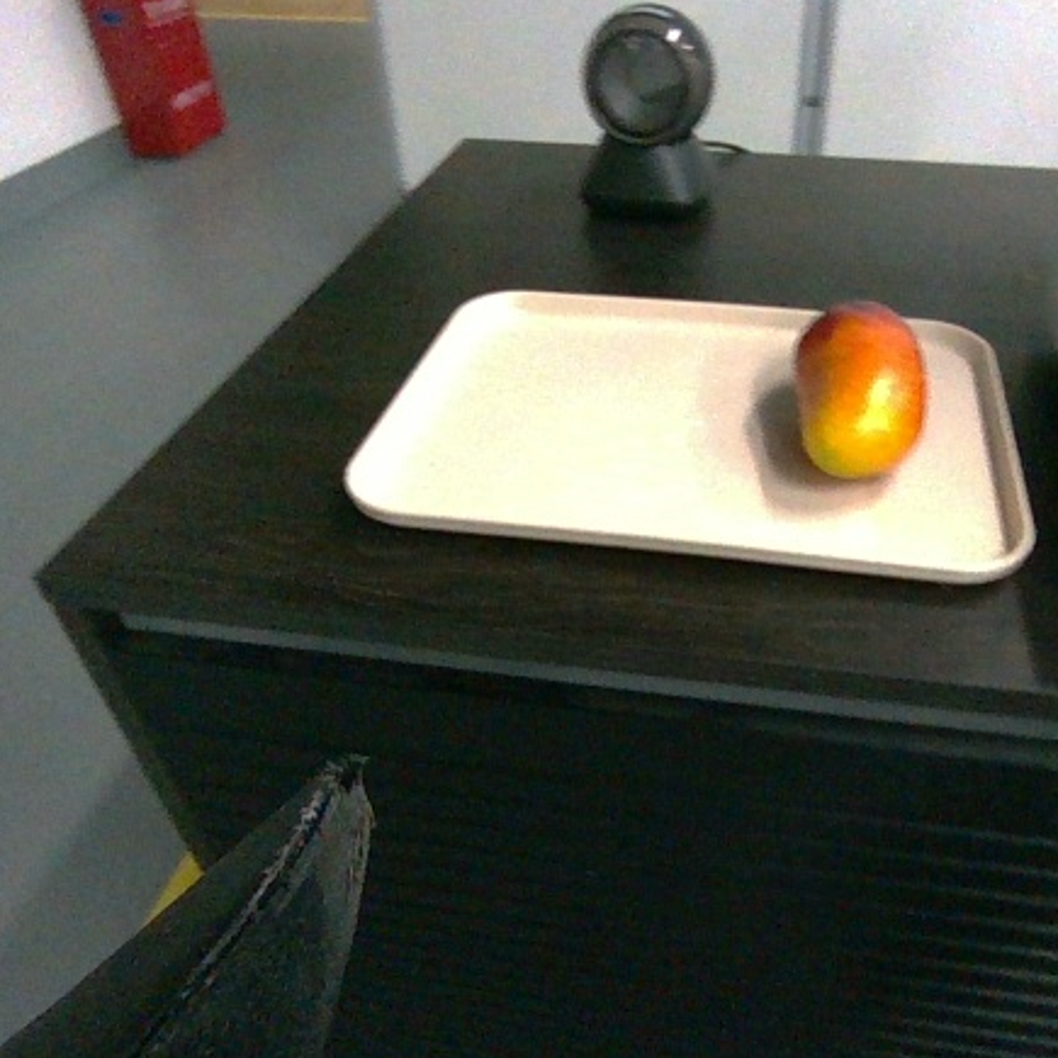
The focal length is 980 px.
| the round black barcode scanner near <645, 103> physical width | 3.3 inches |
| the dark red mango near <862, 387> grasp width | 2.3 inches |
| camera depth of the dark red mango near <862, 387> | 17.0 inches |
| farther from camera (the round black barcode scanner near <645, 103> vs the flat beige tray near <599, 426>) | the round black barcode scanner |
